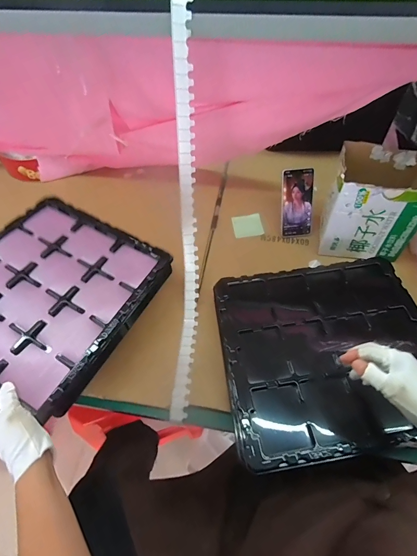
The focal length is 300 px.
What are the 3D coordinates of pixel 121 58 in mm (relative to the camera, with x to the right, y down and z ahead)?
(-191, -481, 673)

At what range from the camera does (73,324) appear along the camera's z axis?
545 millimetres

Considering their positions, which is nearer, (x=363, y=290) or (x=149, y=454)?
(x=363, y=290)

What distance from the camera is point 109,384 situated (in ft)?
2.232

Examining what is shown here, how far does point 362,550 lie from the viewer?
0.907 feet

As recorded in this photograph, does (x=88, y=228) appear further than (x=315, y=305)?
Yes

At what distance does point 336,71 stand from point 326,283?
41.2 cm

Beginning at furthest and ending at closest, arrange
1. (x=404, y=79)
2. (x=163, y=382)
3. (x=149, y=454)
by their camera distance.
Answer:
(x=149, y=454)
(x=163, y=382)
(x=404, y=79)

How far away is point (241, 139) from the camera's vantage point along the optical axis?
76.3cm

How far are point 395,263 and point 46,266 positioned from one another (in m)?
0.793

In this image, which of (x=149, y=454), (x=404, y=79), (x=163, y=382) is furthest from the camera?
(x=149, y=454)

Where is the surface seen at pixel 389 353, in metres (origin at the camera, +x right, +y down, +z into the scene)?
(0.242, 0.101, 0.402)

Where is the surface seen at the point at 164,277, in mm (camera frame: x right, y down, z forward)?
(-102, 0, 721)

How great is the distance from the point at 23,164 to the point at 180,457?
1.092 m

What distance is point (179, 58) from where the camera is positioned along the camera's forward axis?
17.98 inches

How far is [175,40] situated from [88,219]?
0.375m

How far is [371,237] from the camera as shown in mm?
670

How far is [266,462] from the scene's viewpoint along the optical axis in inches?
17.21

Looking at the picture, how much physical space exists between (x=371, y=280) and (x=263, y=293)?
22.3 cm

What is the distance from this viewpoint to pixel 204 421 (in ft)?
1.798

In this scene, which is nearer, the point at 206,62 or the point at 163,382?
the point at 206,62

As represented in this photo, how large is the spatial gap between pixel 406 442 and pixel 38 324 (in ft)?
2.067

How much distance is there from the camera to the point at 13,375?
496 mm
